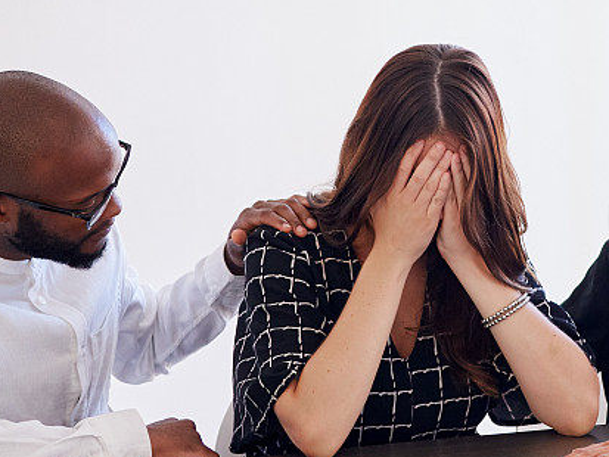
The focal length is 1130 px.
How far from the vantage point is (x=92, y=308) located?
6.51 feet

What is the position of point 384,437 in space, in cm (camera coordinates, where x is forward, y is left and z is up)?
(189, -13, -35)

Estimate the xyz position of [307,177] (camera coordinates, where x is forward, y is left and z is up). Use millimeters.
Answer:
(3781, -10, 170)

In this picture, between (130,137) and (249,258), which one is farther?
(130,137)

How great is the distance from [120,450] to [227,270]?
535 mm

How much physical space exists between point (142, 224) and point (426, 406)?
1698mm

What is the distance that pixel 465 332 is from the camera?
1.93 m

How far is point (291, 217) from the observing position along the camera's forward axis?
1940 mm

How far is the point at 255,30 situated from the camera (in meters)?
3.61

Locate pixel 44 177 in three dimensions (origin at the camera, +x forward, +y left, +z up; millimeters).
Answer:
(1727, 392, 77)

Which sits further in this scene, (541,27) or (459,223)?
(541,27)

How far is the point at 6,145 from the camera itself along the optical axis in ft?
5.65

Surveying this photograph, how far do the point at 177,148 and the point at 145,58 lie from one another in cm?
29

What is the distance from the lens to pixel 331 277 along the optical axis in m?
1.92

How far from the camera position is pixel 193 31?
3.48 meters

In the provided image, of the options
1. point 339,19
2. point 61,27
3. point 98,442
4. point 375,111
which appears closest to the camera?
point 98,442

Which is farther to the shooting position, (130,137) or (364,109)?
(130,137)

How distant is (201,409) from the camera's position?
3609 millimetres

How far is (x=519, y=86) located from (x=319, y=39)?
3.13 ft

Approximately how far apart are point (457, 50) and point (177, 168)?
1.70 metres

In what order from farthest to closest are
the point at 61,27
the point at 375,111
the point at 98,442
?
1. the point at 61,27
2. the point at 375,111
3. the point at 98,442

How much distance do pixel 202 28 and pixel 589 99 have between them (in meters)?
1.77

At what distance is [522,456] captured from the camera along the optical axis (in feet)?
5.63
